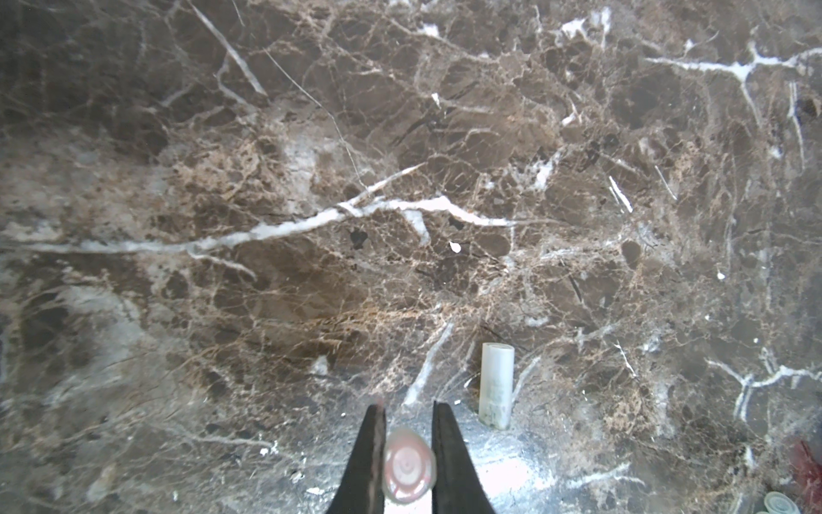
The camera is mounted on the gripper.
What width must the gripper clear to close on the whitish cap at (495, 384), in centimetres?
1.6
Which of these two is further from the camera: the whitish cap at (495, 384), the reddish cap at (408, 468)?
whitish cap
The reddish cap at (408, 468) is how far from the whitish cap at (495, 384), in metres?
0.086
